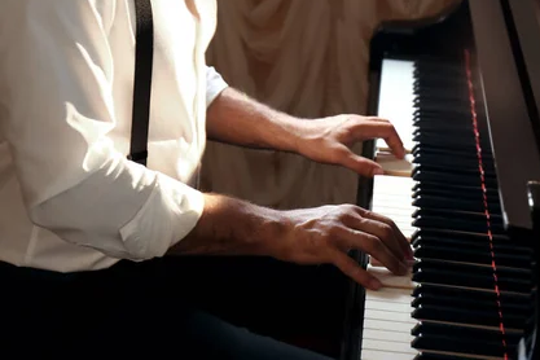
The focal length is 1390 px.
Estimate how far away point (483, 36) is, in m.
2.333
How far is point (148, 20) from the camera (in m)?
2.010
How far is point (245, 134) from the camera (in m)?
2.533
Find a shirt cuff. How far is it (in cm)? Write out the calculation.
Position in the image: (162, 219)
Opposite edges: (130, 255), (192, 188)
Span in the image = sqrt((192 - 130)^2 + (255 - 188)^2) = 91 px
Actual span ≈ 13.0 cm
Distance from the camera = focal length * actual span / span in the image = 1390 * 13.0 / 91 = 198.6 cm
